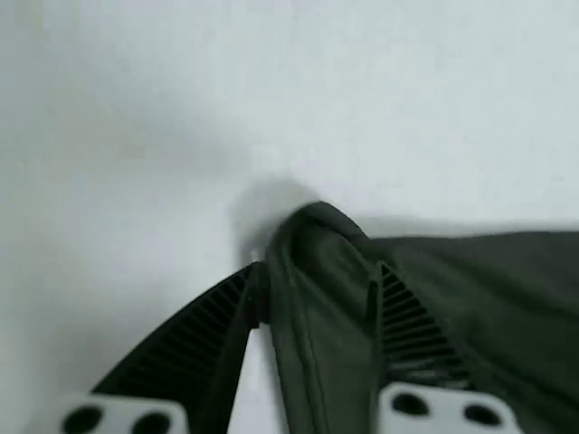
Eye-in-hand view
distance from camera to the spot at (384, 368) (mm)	84
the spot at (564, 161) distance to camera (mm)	176
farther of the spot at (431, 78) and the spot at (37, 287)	spot at (37, 287)
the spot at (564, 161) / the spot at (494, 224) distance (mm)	39
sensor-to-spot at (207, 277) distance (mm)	196
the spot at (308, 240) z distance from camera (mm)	181
